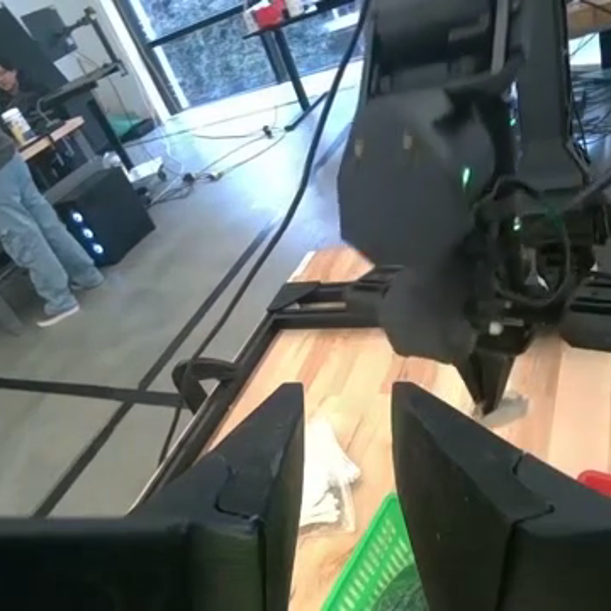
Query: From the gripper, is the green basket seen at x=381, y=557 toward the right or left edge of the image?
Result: right
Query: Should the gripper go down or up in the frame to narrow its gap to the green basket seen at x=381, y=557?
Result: down
